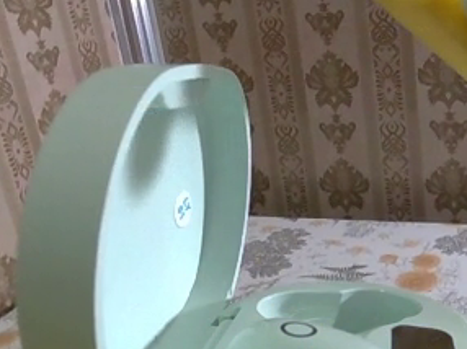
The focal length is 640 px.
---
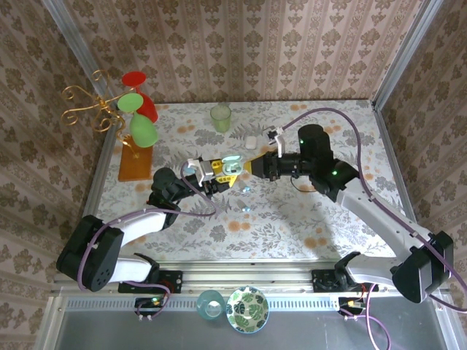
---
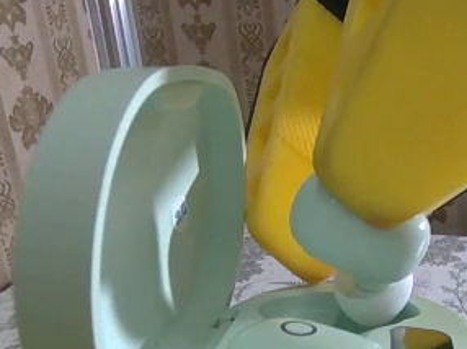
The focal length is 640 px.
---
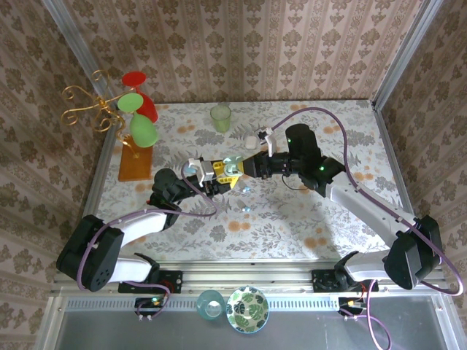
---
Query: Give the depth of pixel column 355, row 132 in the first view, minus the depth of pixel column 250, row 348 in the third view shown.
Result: 0.70 meters
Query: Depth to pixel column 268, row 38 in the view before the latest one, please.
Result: around 0.78 meters
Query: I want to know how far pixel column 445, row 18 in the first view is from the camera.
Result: around 0.10 meters
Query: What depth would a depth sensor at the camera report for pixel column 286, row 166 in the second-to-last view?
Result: around 0.11 meters
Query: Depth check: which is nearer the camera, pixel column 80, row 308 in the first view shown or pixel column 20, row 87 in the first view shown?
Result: pixel column 80, row 308 in the first view shown
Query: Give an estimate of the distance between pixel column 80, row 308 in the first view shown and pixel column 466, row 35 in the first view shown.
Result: around 0.07 meters
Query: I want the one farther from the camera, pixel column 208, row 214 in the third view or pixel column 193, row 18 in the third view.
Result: pixel column 193, row 18 in the third view
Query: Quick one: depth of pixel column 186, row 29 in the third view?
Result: around 0.83 meters
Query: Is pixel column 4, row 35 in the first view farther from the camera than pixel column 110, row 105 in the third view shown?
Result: yes
